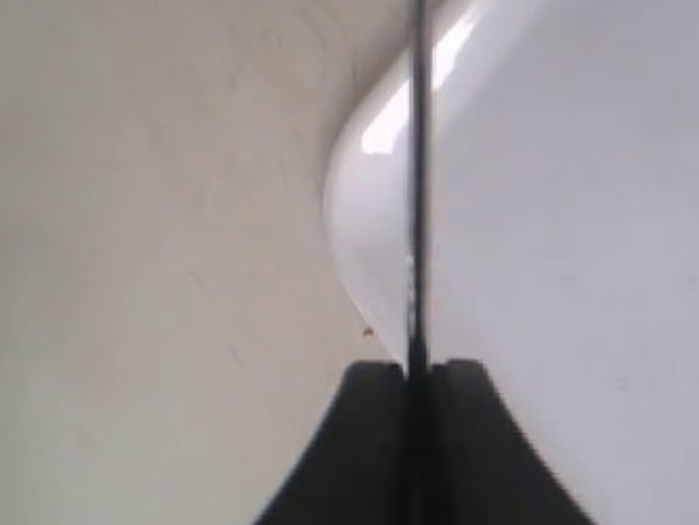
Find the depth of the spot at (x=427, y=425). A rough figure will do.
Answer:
4 in from the camera.
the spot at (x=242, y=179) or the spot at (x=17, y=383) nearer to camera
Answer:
The spot at (x=242, y=179) is nearer the lens.
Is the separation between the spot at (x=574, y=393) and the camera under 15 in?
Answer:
Yep.
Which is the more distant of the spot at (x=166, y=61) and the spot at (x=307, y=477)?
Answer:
It's the spot at (x=166, y=61).
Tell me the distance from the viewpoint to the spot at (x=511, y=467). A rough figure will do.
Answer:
Looks like 4 in.
